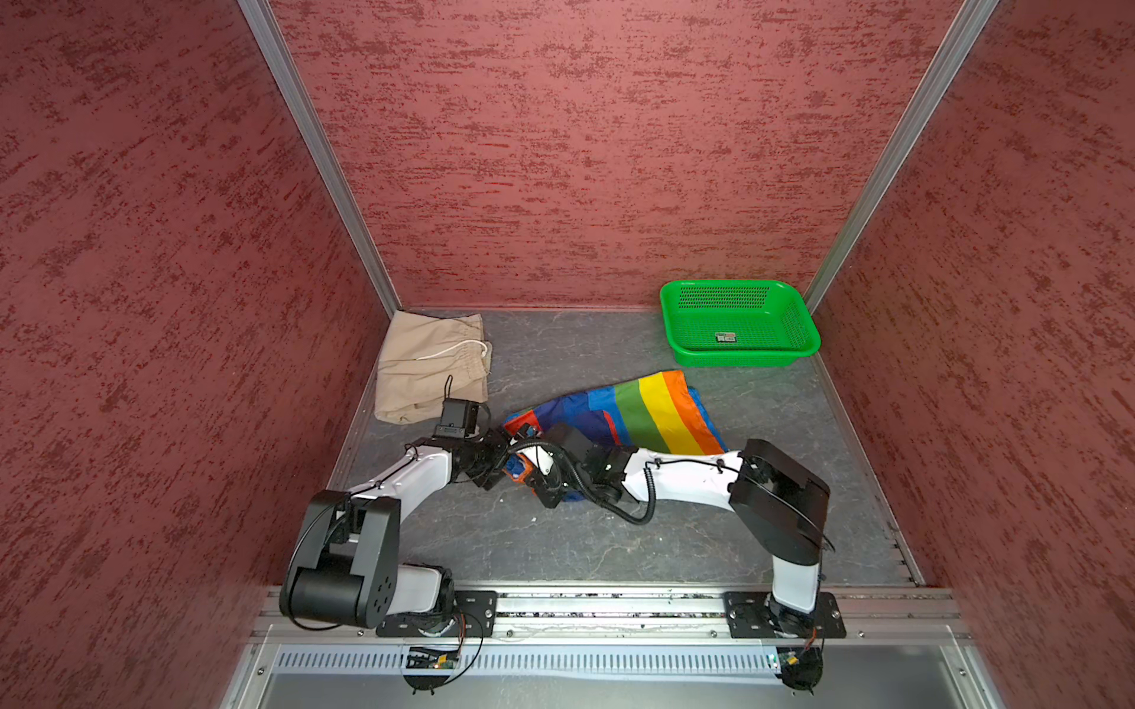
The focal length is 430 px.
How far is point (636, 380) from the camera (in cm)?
103.9
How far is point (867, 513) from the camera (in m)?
0.882
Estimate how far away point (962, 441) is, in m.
0.760
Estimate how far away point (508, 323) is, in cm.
121.4
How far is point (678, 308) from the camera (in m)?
1.219
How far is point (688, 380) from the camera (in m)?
1.054
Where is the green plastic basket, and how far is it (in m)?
(762, 324), 1.212 m
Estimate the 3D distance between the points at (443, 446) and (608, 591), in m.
0.417
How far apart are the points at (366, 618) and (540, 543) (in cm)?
45.0
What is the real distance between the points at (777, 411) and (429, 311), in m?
0.974
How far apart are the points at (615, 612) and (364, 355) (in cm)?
85.8
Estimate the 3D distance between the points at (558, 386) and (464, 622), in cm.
52.8
